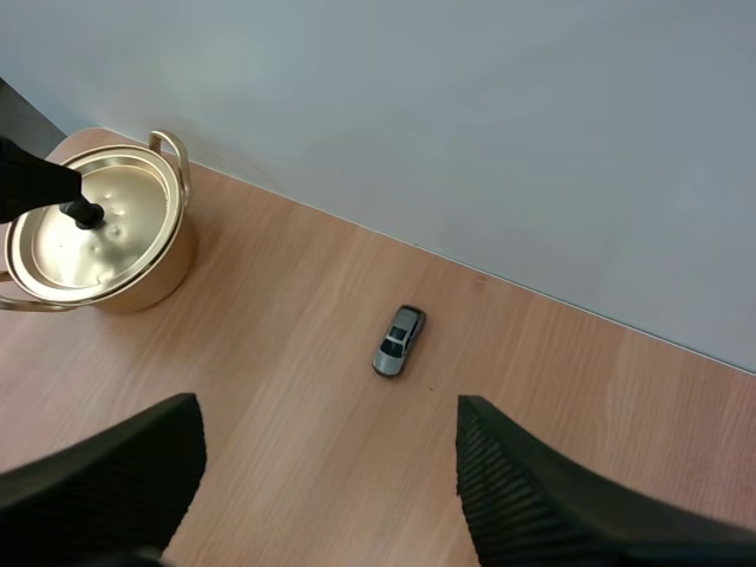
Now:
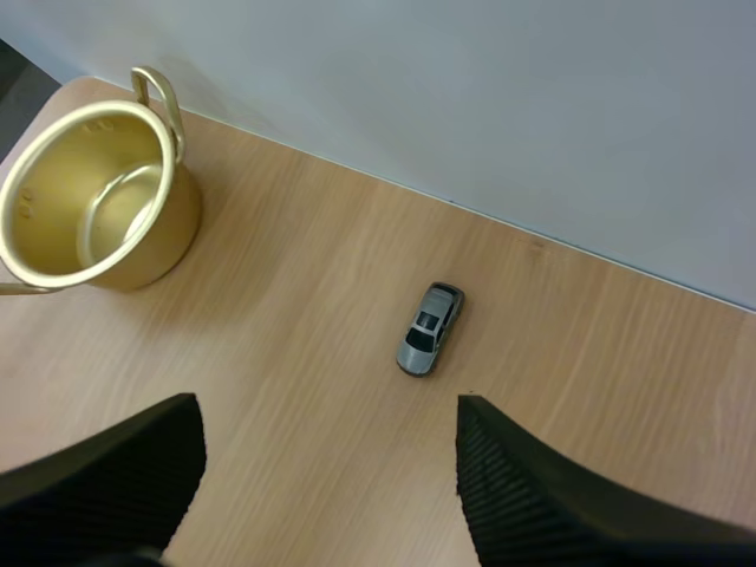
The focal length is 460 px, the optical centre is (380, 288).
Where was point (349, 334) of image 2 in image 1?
[332, 347]
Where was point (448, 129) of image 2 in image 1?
[418, 189]
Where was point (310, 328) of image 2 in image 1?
[299, 342]
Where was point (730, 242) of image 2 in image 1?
[608, 274]
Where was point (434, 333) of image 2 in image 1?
[402, 343]
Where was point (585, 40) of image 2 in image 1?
[509, 142]
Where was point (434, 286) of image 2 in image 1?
[402, 307]
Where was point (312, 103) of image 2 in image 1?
[312, 164]
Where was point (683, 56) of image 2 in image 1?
[563, 156]
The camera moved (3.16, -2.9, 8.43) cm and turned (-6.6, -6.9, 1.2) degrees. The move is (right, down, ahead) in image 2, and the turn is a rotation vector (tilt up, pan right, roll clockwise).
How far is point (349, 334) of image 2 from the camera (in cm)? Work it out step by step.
Same point in image 1: (332, 347)
Lens distortion: small
Corrected for the turn = (332, 347) rotated by (6.6, 6.9, -1.2) degrees = (388, 294)
Parallax in y = 294 - 334 = -40 px
Pixels from centre = 294 - 288 = 6 px
Depth = (focal length · move down - pixels from centre · move ahead) / parallax = (460 · (-2.9) - 6 · 8.43) / (-40) = (-1334 - 50.58) / (-40) = -1384.58 / (-40) = 34.6 cm
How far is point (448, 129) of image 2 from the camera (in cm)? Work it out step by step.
Same point in image 1: (418, 189)
Lens distortion: small
Corrected for the turn = (418, 189) rotated by (6.6, 6.9, -1.2) degrees = (474, 128)
Parallax in x = 474 - 448 = 26 px
Pixels from centre = 474 - 380 = 94 px
Depth = (focal length · move right - pixels from centre · move ahead) / parallax = (460 · 3.16 - 94 · 8.43) / 26 = (1453.6 - 792.42) / 26 = 661.18 / 26 = 25.4 cm
